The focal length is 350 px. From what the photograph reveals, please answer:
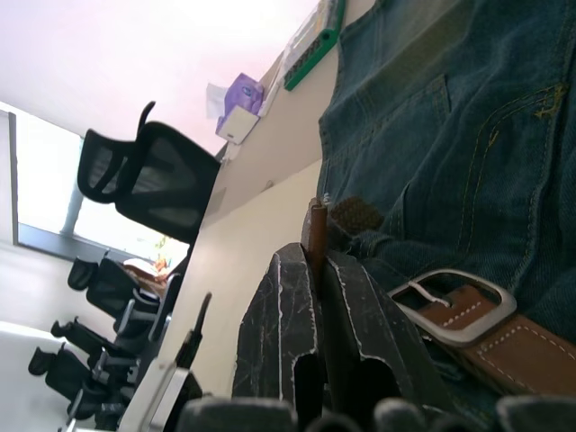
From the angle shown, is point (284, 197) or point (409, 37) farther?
point (284, 197)

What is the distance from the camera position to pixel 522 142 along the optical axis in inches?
7.00

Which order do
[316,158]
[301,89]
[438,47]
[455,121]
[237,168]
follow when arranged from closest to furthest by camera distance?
[455,121]
[438,47]
[316,158]
[301,89]
[237,168]

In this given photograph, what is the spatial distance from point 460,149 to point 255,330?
18.8 cm

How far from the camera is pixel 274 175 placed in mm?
529

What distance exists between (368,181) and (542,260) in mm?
167

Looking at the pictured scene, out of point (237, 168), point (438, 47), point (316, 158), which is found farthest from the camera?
point (237, 168)

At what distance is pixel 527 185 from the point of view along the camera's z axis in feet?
0.547

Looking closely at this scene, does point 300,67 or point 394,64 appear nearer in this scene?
point 394,64

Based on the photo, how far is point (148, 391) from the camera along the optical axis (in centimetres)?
20.8

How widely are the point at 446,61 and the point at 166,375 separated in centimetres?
29.4

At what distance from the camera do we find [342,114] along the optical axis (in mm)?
400

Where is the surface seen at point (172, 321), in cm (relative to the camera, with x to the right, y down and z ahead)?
(-23.6, 21.7, 71.5)

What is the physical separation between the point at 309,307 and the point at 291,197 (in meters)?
0.382

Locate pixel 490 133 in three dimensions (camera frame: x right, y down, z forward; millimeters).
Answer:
(112, -45, 194)

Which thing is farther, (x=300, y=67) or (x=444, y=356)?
(x=300, y=67)

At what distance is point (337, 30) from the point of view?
52.8 centimetres

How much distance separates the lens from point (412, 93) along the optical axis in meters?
0.296

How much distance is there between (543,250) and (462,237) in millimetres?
42

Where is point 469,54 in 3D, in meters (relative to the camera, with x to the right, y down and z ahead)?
(0.125, -0.111, 0.241)

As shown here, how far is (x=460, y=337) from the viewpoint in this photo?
139 mm

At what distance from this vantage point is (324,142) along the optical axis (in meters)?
0.408

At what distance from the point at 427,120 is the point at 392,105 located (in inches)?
2.48
